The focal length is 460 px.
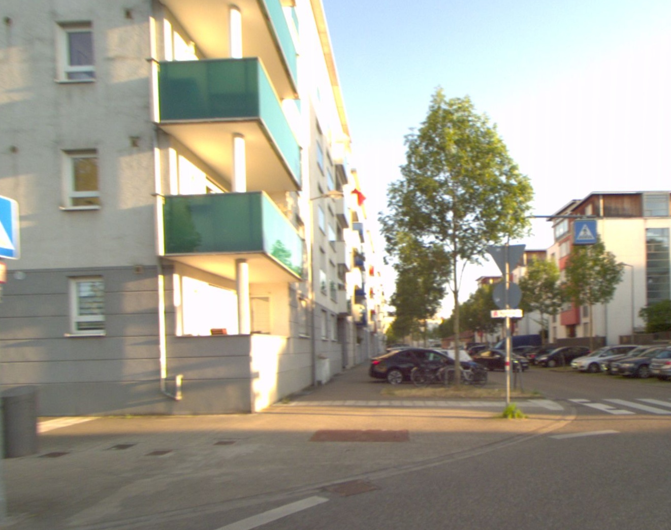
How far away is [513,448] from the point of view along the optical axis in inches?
282

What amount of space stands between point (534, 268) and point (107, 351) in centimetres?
3399

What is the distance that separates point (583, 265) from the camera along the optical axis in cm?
2738

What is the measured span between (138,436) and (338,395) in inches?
265

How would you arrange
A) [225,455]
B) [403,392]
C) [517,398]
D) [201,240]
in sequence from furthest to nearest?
[403,392] > [517,398] > [201,240] > [225,455]

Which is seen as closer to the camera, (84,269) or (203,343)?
(203,343)

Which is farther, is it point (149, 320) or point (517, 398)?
point (517, 398)

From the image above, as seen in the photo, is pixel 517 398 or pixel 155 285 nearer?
pixel 155 285

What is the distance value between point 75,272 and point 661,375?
800 inches

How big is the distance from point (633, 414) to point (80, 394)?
13.0 metres

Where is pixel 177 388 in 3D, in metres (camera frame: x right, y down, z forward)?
(-3.41, 2.75, 10.59)

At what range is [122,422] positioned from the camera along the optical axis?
10.8 m

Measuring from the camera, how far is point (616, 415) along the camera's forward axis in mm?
9911

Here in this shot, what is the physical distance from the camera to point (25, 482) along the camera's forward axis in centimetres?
648

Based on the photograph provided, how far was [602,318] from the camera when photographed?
37.7 meters

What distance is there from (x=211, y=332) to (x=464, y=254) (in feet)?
24.5

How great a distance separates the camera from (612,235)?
38.9 metres

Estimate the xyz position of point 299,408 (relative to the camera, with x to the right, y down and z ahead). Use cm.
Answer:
(-90, 373, 1187)

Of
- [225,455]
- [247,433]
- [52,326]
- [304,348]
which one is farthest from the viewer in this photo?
[304,348]

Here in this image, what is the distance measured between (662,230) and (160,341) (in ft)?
147

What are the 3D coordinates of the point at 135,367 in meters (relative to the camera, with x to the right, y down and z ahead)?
(-4.34, 2.35, 10.92)

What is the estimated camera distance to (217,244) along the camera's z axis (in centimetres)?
1046

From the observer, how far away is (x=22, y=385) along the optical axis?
37.3 feet
